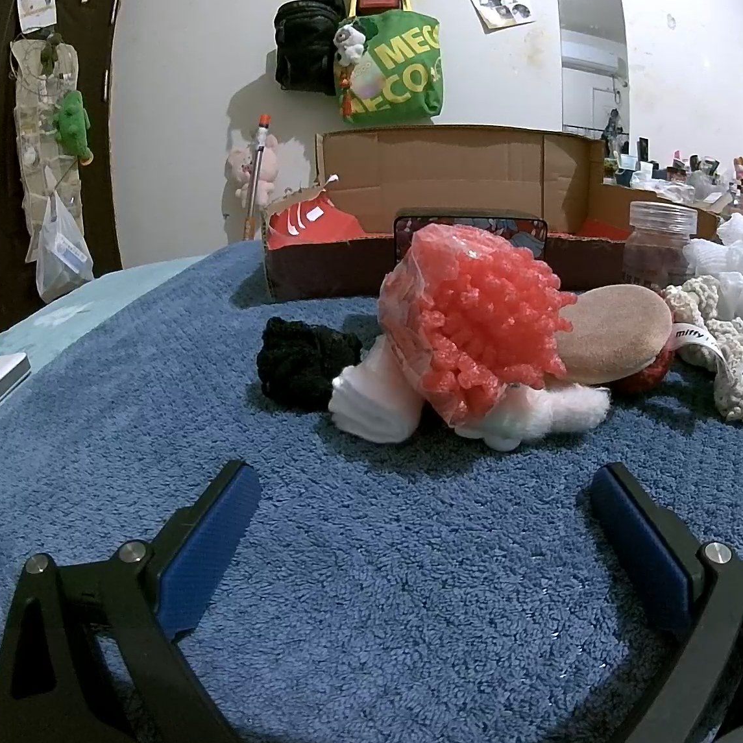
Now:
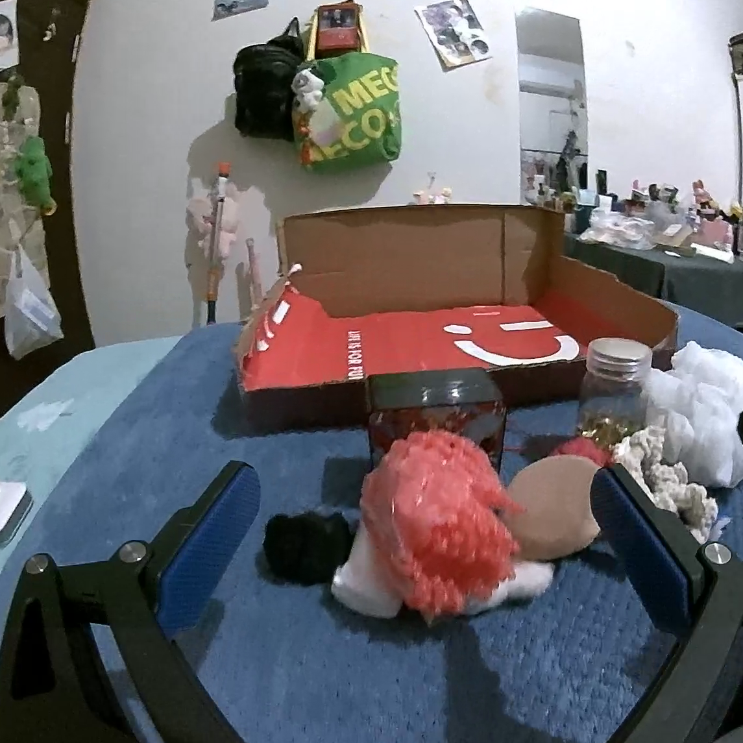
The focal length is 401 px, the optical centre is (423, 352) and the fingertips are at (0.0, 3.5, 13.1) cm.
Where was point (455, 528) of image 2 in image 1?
[490, 268]
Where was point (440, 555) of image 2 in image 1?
[470, 309]
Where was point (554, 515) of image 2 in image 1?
[606, 334]
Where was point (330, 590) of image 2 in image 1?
[329, 409]
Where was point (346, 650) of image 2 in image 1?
[333, 480]
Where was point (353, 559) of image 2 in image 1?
[363, 364]
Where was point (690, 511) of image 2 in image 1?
out of view
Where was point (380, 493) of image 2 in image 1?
[406, 270]
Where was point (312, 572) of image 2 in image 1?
[311, 390]
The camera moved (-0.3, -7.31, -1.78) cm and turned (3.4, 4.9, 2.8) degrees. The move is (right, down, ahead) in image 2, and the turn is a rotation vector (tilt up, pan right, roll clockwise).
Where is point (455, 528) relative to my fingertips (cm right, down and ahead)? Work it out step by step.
In image 1: (490, 268)
Lens distortion: small
With the camera's turn undone = (490, 268) rotated by (-3.4, -4.9, -2.8) degrees = (451, 291)
Shift in y = 291 - 528 = -237 px
Pixels from centre = 291 - 352 = -61 px
Depth = (focal length · move down - pixels from centre · move ahead) / shift = (401 · (-7.31) - (-61) · (-1.78)) / (-237) = (-2931.31 - 108.58) / (-237) = -3039.89 / (-237) = 12.8 cm
Right of the camera ≈ 1.1 cm
Down from the camera ≈ 6.1 cm
Offset = (right, down, depth) - fingertips = (1.1, 6.1, 12.8) - (0.0, 3.5, 13.1) = (1.1, 2.6, -0.3) cm
If I closed now, would that point be between the fingertips? no
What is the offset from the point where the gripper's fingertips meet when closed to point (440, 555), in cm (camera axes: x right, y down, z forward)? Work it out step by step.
In image 1: (470, 309)
Lens distortion: too large to triangulate
Depth by eye ≈ 12.1 cm
Right of the camera ≈ 0.6 cm
Down from the camera ≈ 6.8 cm
Offset = (right, down, depth) - fingertips = (0.6, 6.8, 12.1) - (0.0, 3.5, 13.1) = (0.6, 3.3, -1.0) cm
If I closed now, would that point be between the fingertips? no
